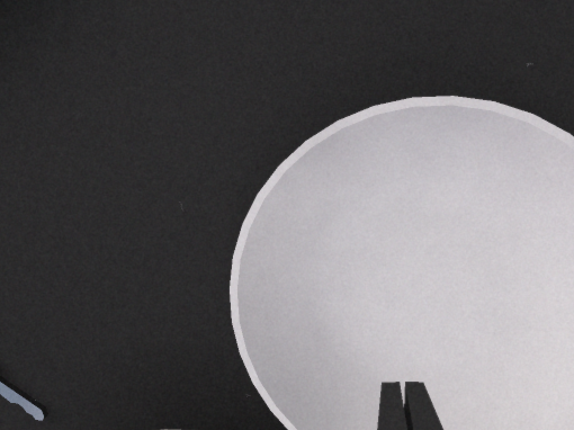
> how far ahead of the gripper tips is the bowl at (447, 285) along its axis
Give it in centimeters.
9.1 centimeters
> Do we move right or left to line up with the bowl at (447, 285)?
right
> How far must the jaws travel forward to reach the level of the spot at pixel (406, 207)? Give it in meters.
0.099 meters
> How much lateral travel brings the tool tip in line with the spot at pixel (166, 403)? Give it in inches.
left by 3.8 inches
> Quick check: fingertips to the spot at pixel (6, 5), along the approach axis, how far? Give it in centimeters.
13.7 centimeters
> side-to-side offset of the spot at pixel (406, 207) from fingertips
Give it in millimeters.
right by 13 millimeters
